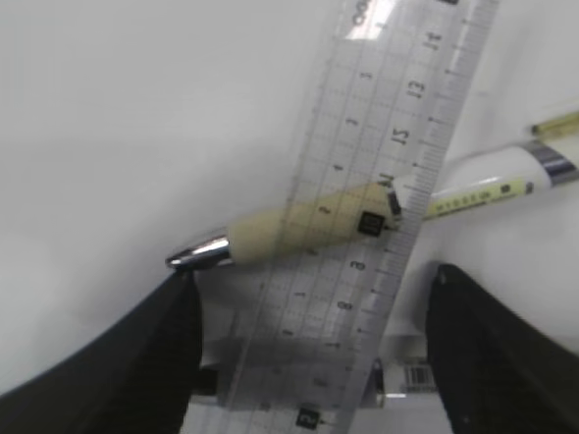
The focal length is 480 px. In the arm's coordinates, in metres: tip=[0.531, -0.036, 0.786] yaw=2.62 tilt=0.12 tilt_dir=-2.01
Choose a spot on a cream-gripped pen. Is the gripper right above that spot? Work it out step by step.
Cream-gripped pen: pixel (294, 231)
Where the gripper would land: (311, 280)
Gap right in the image ≈ -0.005 m
Gap up in the image ≈ 0.018 m
Image right, in the arm's axes = (cos(yaw), sin(yaw)) = (cos(2.62), sin(2.62)) = (-0.867, 0.498)
Image up, in the arm's axes = (-sin(yaw), cos(yaw)) = (-0.498, -0.867)
Move = gap right · image right + gap up · image up = -0.005 · (-0.867, 0.498) + 0.018 · (-0.498, -0.867) = (-0.005, -0.018) m
Goal = tip + move = (0.531, -0.036) + (-0.005, -0.018) = (0.526, -0.054) m
Distance to move = √((-0.005)² + (-0.018)²) = 0.019 m
Lined up (within 0.02 m)? 0.019 < 0.02, so yes
